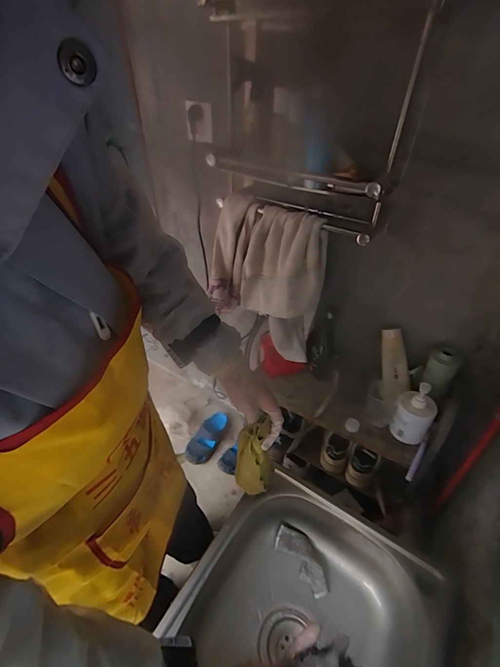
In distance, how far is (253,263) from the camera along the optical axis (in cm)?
80.0

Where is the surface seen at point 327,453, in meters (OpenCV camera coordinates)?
(0.221, 0.340, 0.895)

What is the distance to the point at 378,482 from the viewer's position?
867mm

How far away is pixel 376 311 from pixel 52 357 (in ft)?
2.58

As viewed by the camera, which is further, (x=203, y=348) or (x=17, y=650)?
(x=203, y=348)

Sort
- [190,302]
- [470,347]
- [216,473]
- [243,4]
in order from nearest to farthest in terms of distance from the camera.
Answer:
[190,302] < [243,4] < [470,347] < [216,473]

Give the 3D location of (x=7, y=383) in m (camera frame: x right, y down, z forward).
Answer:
(-0.141, 0.029, 0.183)

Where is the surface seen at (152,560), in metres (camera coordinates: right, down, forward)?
(-0.197, 0.461, 0.639)

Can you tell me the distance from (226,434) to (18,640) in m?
1.24

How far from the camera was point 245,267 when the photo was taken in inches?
31.49

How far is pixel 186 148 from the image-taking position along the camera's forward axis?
2.819 ft

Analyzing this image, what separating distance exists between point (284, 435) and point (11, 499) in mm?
785

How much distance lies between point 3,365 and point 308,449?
36.80 inches

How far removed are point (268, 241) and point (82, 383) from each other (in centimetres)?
61.6

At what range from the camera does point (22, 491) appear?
0.22m

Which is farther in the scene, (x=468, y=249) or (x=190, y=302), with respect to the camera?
(x=468, y=249)

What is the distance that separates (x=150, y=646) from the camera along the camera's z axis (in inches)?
10.80

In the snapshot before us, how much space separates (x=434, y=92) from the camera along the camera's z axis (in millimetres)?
658

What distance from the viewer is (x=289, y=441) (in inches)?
36.40

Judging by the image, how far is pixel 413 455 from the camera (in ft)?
2.43

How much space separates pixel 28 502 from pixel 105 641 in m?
0.14

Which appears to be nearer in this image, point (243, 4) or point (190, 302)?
point (190, 302)

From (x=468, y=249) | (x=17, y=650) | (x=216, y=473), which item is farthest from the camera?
(x=216, y=473)
